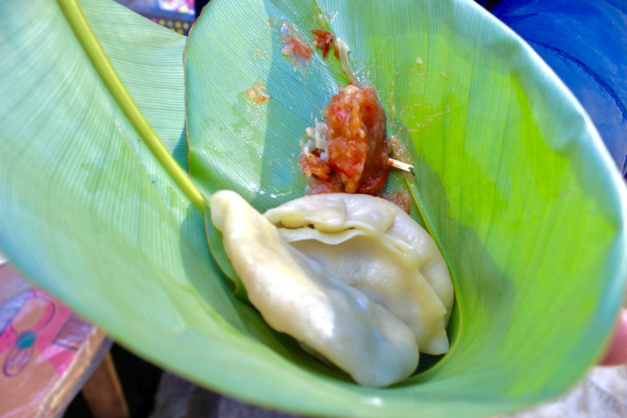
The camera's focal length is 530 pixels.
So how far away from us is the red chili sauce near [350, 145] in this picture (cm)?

19.9 centimeters.

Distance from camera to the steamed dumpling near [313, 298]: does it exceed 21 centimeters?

No.

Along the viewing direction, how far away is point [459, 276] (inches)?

7.5 inches.

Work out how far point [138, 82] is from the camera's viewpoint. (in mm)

204 millimeters.

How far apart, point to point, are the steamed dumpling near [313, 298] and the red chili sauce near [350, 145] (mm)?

67 millimeters.

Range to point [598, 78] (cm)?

22.9 centimeters.

